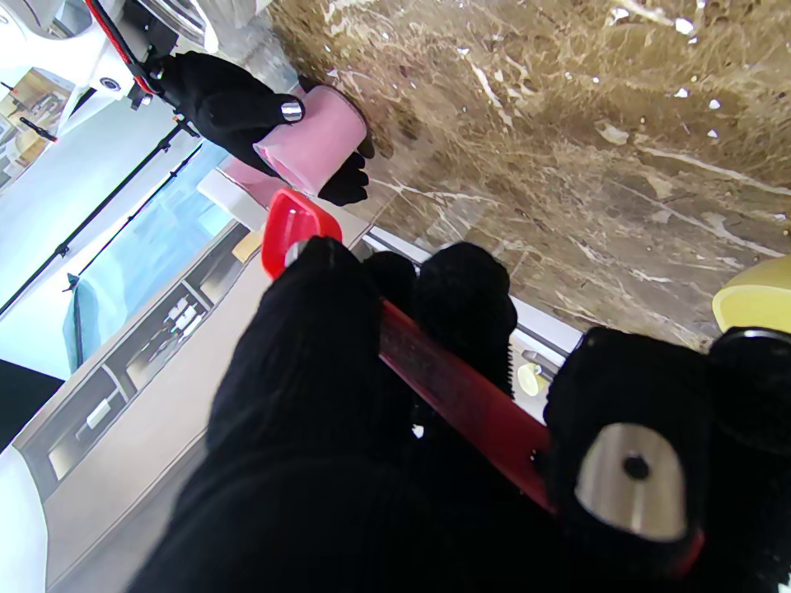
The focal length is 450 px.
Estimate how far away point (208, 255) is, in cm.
111.1
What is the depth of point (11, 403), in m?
2.795
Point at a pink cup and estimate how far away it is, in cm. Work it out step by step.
Pixel: (308, 147)
Edge pixels: (281, 174), (351, 104)
Size in the image = sqrt((351 - 281)^2 + (174 - 104)^2) = 99 px
Real size: about 8.1 cm
Depth = focal length * real size / size in the image = 450 * 8.1 / 99 = 36.8 cm
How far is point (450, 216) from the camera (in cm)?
44.9
